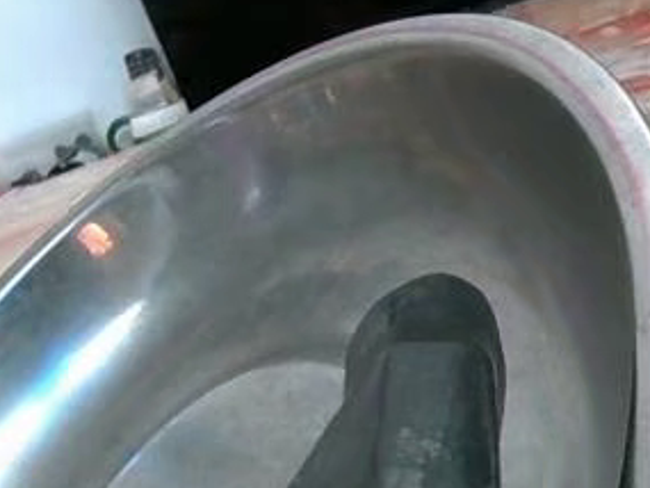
Question: Determine the distance from point (541, 388) to point (642, 158).
(a) 4cm
(b) 2cm
(c) 7cm
Answer: a

Question: From the camera's point of view, is point (261, 306) or point (571, 133) farther away?
(a) point (261, 306)
(b) point (571, 133)
Answer: a

Question: What's the distance to point (158, 222) from the camera position?
(a) 43cm
(b) 21cm
(c) 91cm
Answer: b

